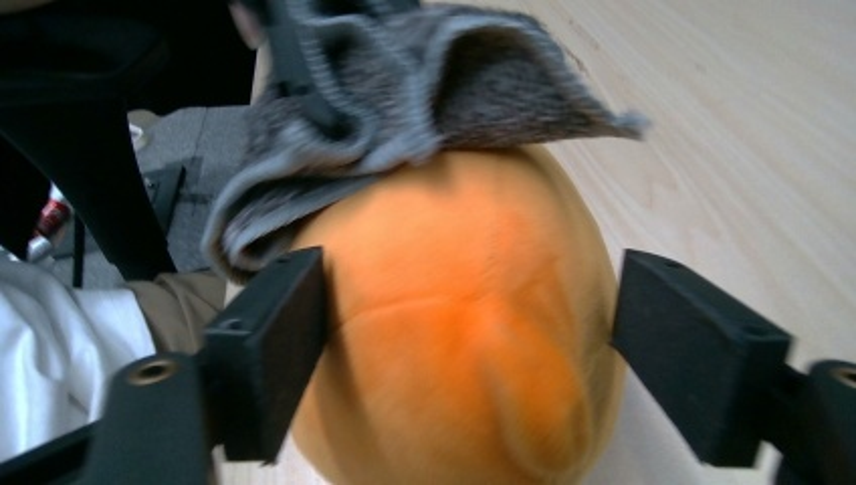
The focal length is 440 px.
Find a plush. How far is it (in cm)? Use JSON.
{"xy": [465, 389], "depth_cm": 9.5}
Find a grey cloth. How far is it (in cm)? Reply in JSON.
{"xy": [445, 75], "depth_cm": 11.0}
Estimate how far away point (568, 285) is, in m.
0.103
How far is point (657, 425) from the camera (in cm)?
17.1
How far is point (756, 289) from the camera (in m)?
0.205
